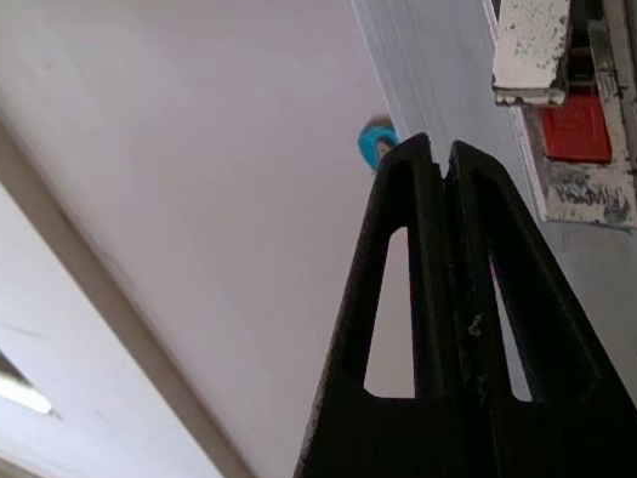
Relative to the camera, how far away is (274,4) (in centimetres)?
50.5

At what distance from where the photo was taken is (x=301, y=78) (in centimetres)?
54.2

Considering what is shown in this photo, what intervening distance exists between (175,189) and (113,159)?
0.074 m

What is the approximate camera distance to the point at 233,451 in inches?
48.58

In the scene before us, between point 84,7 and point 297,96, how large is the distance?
0.643 ft

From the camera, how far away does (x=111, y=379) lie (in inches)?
46.34

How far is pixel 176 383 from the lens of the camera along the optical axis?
3.687 ft

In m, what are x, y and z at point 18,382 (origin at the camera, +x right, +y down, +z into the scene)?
(-0.596, 0.284, 1.632)

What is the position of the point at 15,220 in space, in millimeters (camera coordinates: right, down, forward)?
(-351, -24, 938)

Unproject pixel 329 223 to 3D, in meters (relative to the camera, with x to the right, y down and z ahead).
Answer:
(0.010, -0.014, 0.655)

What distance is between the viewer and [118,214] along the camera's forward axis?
0.858m

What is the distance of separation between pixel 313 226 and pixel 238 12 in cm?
20.8

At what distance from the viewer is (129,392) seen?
1.182m

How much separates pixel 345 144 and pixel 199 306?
406mm

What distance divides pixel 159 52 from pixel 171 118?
72 mm

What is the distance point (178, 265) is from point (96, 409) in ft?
1.873

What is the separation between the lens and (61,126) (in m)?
0.791

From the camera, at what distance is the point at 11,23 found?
2.284 feet
